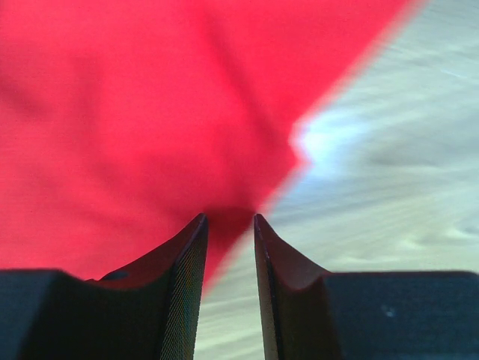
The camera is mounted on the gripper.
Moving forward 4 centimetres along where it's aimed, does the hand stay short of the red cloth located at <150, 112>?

no

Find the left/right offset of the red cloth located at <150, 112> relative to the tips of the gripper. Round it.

It comes to 3 centimetres to the left.

